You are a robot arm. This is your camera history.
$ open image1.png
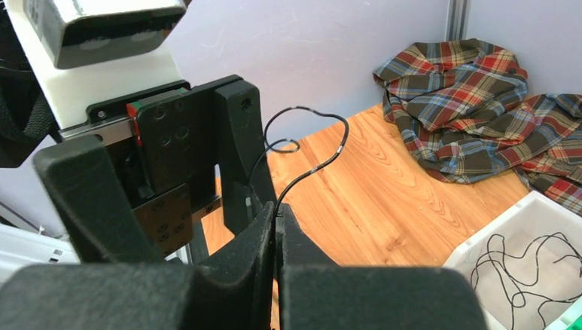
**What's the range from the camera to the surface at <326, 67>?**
69.7 cm.

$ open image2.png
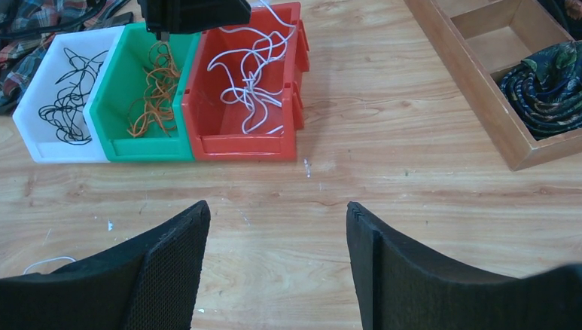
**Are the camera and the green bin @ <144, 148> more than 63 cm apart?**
No.

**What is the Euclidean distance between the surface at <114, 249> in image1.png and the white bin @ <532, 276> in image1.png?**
50.0 cm.

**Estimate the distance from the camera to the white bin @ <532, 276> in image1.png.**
42.0 cm.

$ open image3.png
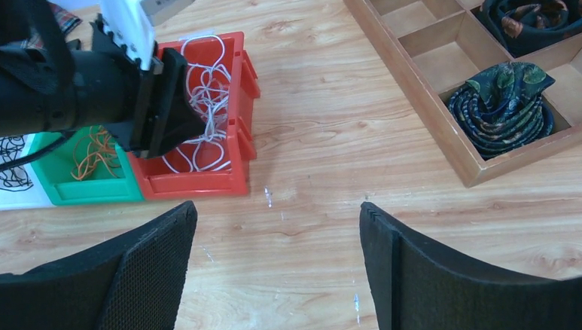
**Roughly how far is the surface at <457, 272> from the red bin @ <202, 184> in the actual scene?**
30.4 cm.

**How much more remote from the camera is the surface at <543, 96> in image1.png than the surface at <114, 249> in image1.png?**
48.6 cm.

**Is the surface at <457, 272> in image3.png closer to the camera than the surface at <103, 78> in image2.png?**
Yes.

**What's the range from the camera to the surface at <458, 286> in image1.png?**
3.3 cm.

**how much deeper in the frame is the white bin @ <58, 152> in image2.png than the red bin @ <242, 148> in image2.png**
6.2 cm.

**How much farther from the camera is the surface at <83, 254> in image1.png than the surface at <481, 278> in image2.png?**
6.0 cm.

